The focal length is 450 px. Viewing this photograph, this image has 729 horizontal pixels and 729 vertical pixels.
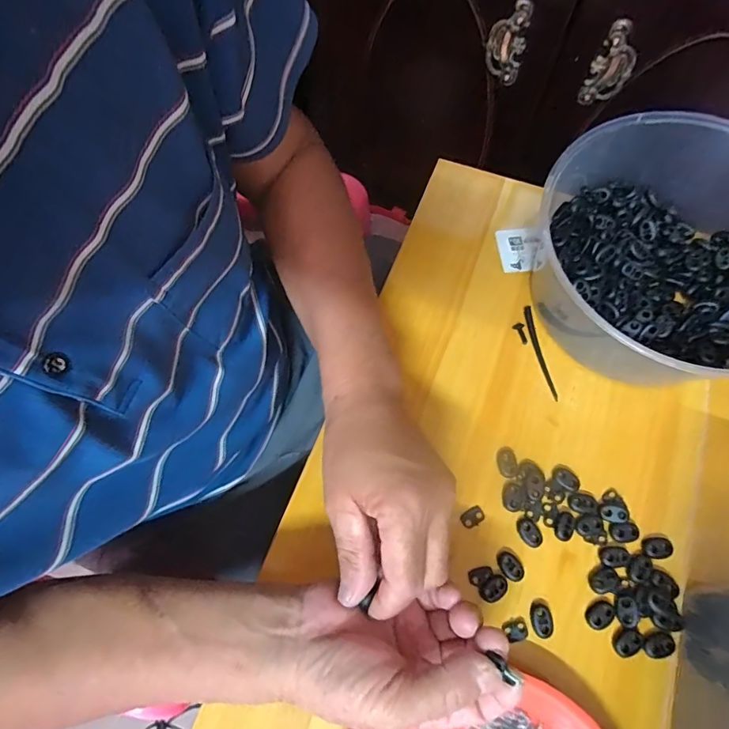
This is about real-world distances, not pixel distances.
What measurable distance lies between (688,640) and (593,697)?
0.082 m

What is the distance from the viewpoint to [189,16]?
209mm

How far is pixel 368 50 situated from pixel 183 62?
1.524 ft

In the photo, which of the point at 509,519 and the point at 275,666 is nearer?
the point at 275,666

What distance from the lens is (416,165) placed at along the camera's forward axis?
71.1 centimetres

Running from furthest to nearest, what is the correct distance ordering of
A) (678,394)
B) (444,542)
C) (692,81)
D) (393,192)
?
1. (393,192)
2. (692,81)
3. (678,394)
4. (444,542)

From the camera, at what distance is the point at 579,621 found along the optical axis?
1.069 feet

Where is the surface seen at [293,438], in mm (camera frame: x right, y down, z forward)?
(-71, 74, 450)

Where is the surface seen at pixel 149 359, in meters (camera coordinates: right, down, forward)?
(-0.123, -0.003, 0.257)

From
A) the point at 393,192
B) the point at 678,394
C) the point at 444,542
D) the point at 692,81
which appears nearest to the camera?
the point at 444,542

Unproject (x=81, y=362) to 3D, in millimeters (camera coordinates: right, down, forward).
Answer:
(-136, -1, 214)

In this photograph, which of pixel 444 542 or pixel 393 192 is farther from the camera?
pixel 393 192

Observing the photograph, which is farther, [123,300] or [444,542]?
[444,542]

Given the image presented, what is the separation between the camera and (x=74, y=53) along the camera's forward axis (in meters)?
0.175

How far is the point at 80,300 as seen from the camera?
207 mm

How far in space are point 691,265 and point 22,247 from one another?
1.623 feet

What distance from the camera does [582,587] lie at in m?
0.334

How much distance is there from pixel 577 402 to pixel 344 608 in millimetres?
255

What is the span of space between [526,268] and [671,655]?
12.85 inches

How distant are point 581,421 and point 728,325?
0.153 metres

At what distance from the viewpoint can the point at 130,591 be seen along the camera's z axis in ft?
0.966

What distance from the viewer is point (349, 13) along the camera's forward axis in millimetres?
536

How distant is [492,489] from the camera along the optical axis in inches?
14.16
